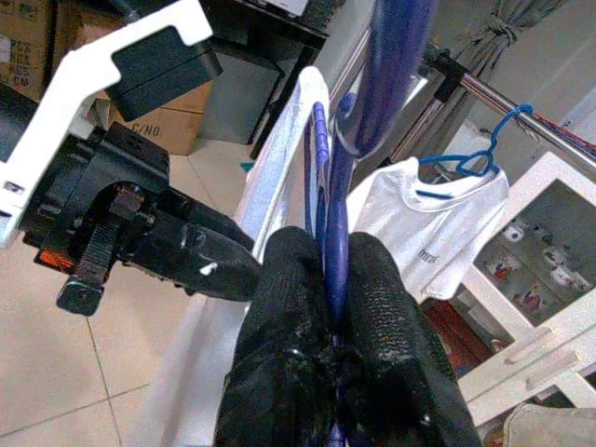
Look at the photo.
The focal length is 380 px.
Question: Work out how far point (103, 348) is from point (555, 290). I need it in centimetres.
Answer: 110.0

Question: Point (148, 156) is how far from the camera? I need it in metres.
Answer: 0.156

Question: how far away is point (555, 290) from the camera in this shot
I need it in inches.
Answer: 36.6

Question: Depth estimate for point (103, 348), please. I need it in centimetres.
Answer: 87.0

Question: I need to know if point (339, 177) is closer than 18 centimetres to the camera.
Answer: yes

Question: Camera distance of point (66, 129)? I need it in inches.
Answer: 5.0

